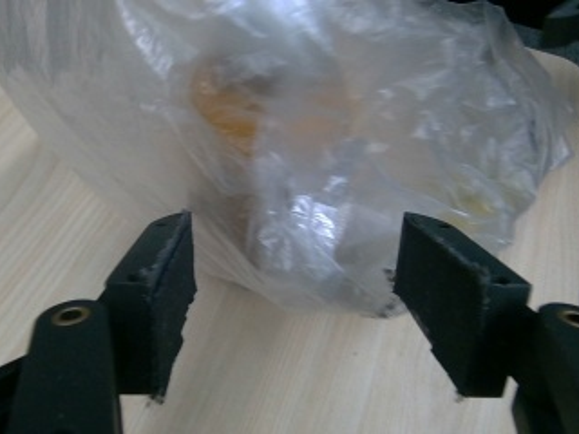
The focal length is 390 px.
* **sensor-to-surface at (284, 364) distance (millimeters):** 214
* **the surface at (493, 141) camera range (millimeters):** 272
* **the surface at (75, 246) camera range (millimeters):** 232
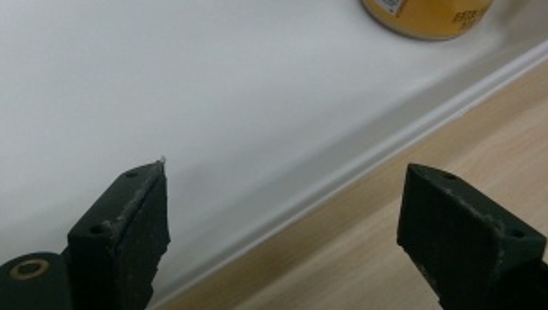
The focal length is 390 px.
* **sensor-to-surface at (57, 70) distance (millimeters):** 165
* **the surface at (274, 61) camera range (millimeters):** 176
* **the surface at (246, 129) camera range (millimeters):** 158
